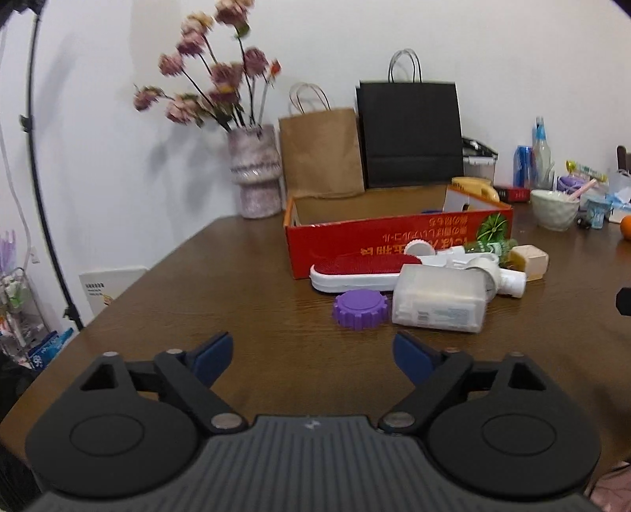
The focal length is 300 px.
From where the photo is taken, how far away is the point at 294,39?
0.657 metres

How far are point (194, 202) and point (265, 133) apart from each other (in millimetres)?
347

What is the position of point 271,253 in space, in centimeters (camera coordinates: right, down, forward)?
(-7.1, -1.5, 48.9)

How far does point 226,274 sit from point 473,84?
33.55 inches

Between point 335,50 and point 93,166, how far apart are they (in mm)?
923

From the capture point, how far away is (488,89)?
0.661 meters

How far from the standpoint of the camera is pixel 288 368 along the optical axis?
0.758ft

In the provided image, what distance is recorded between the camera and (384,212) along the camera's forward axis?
0.586 m

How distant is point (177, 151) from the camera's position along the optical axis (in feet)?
2.634

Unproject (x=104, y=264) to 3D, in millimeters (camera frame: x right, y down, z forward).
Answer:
(-853, 8, 975)

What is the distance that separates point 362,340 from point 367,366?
0.034 metres

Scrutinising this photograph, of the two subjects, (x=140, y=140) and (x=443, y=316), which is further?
(x=140, y=140)

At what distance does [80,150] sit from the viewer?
2.619 ft

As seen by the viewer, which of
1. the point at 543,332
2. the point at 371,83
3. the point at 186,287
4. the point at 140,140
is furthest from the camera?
the point at 140,140

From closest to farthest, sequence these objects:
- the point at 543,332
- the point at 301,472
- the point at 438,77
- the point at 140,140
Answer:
the point at 301,472 → the point at 543,332 → the point at 438,77 → the point at 140,140

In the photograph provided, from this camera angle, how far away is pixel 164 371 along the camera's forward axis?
0.079m

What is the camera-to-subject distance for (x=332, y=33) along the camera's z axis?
644 mm

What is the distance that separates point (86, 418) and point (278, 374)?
188mm

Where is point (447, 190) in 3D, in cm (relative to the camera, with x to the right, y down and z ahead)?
(28.2, -15.3, 56.3)

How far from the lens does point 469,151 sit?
2.168 ft

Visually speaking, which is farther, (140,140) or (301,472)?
(140,140)

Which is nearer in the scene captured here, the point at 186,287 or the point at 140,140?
the point at 186,287

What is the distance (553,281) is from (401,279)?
0.762ft
